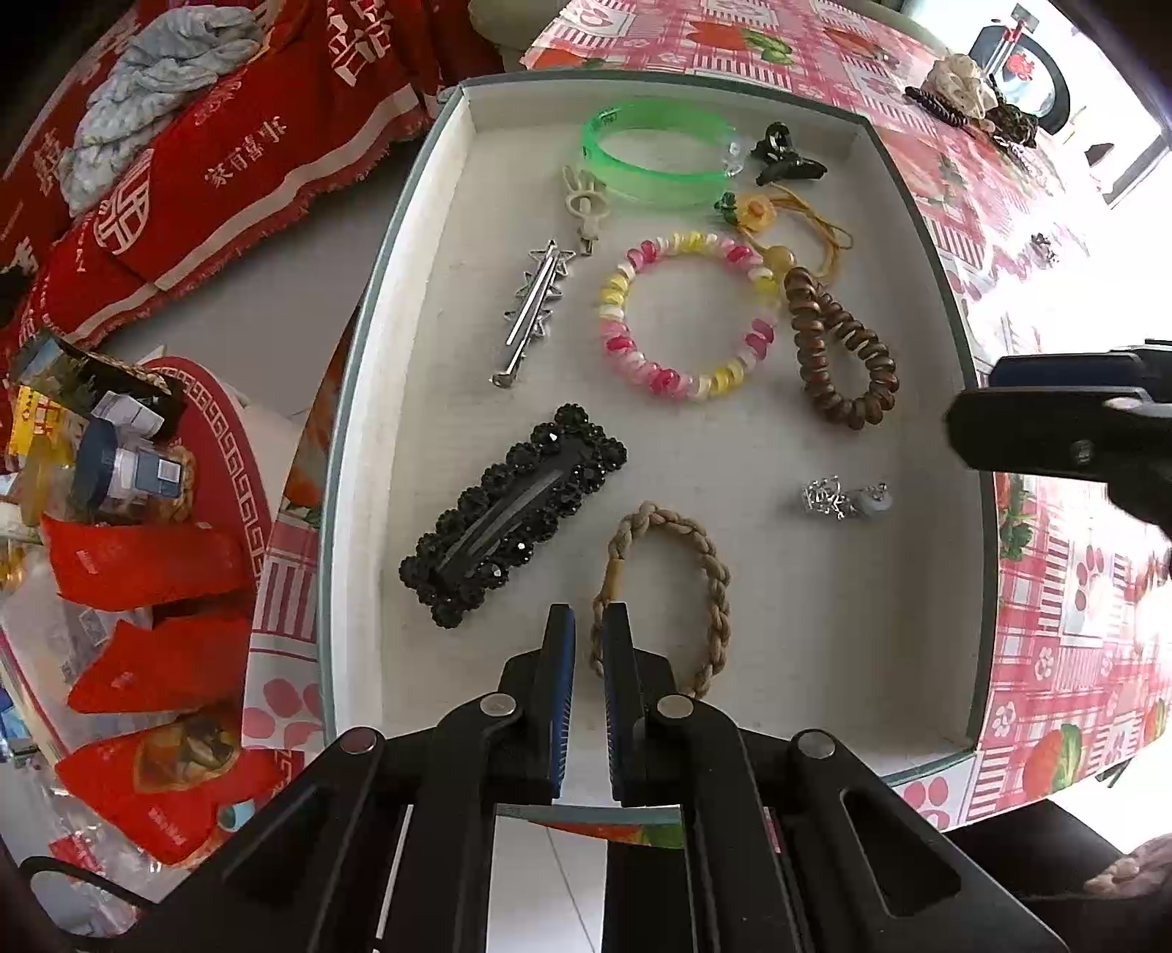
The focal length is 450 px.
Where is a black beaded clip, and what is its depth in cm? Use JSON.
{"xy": [494, 527], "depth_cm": 13.5}
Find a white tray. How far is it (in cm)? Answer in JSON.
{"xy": [861, 627], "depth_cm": 13.2}
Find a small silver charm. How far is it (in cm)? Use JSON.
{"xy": [824, 498], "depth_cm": 13.7}
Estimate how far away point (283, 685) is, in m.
0.12
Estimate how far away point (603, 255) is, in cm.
15.5
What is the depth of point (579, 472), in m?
0.14
